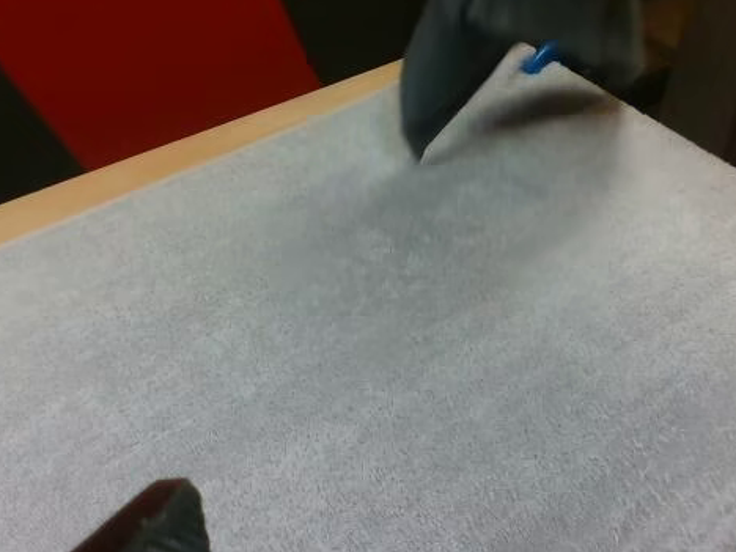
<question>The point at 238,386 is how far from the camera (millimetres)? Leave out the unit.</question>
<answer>560</answer>
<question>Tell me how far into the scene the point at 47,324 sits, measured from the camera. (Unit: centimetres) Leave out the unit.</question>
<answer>59</answer>
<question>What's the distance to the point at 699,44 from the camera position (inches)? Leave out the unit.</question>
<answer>51</answer>
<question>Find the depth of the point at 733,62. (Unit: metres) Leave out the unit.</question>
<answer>1.27</answer>
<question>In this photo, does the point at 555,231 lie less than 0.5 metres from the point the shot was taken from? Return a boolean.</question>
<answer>false</answer>
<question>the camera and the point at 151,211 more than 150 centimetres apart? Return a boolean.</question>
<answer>false</answer>
